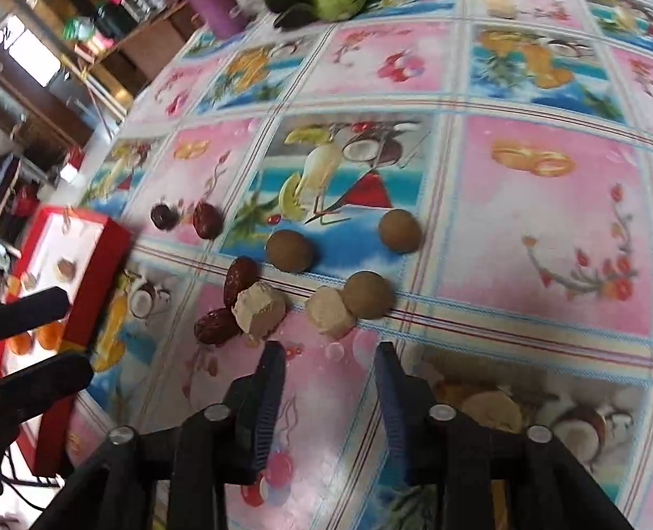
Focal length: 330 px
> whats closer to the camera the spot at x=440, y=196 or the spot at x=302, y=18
spot at x=440, y=196
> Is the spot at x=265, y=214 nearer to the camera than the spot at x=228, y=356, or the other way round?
spot at x=228, y=356
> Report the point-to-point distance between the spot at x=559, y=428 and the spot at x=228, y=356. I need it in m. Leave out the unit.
0.178
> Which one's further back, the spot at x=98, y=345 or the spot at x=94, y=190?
spot at x=94, y=190
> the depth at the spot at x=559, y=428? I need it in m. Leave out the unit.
0.107
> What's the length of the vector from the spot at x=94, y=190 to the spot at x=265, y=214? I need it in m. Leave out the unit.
0.289
